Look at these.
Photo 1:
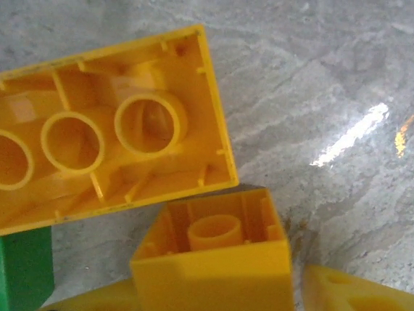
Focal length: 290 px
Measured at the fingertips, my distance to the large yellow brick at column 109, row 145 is 0.06 m.
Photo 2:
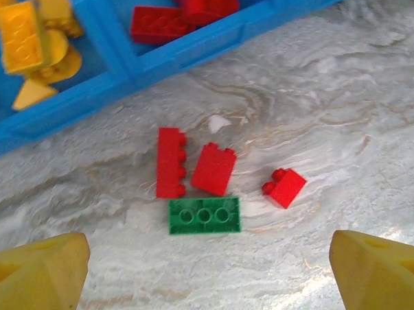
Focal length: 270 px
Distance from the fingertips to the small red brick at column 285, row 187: 0.16 m.
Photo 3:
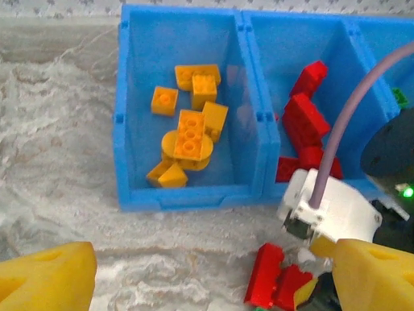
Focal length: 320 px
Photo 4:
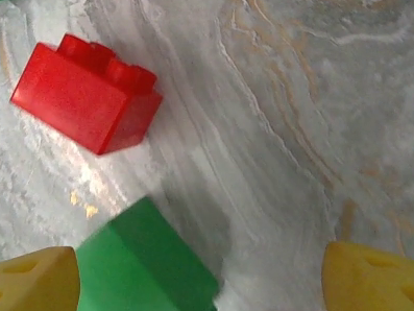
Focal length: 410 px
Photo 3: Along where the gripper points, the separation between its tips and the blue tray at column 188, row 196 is 0.21 m.
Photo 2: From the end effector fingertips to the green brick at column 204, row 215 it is 0.15 m.
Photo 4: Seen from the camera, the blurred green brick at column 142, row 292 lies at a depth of 0.11 m.
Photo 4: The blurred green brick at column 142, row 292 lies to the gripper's left.
